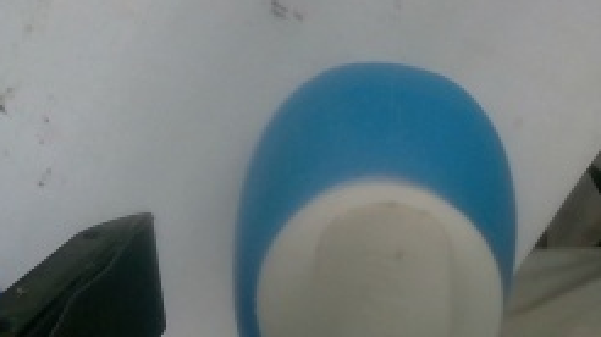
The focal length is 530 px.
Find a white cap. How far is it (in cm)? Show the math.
Position in the image: (377, 279)
Endpoints: (257, 300), (502, 300)
Apparent size = 502 − 257 = 245 px
Physical size ≈ 3.3 cm
Depth = focal length × physical size ÷ apparent size = 530 × 3.3 ÷ 245 = 7.1 cm
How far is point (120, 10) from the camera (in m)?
0.248
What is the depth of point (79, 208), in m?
0.263
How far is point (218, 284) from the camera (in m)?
0.266
